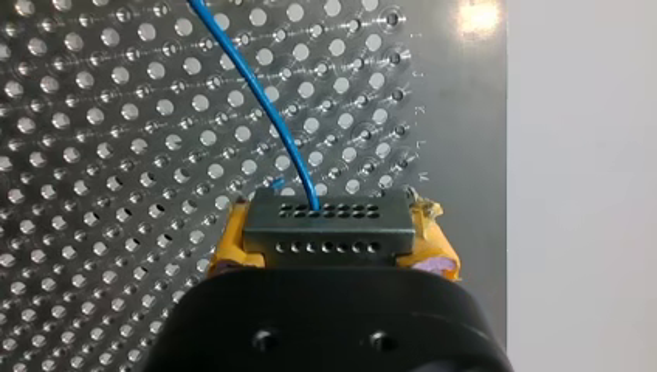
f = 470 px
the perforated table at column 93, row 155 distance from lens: 27.8 cm.
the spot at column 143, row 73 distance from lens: 26.4 cm.
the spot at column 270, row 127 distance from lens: 28.1 cm.
